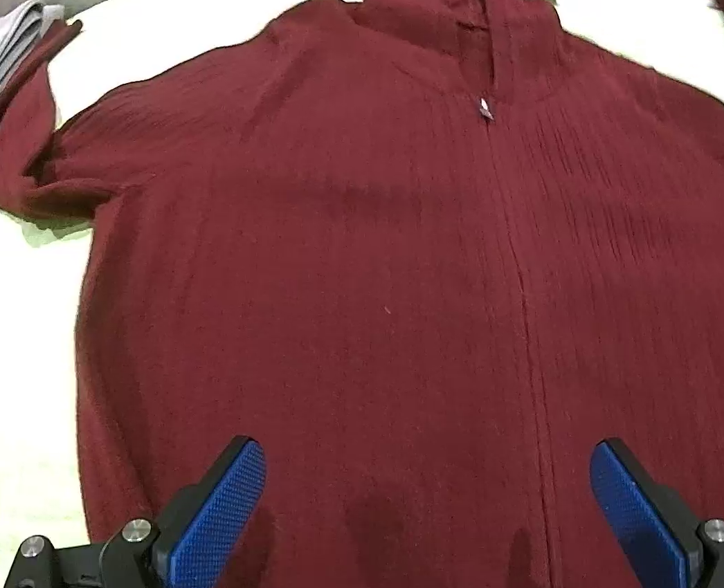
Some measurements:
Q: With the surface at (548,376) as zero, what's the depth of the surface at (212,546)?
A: -3.0 in
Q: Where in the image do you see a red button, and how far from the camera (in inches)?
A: I can't tell, because I don't see any red button.
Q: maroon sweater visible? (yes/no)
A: Yes
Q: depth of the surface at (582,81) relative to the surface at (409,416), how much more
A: 4.9 in
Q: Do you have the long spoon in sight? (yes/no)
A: No
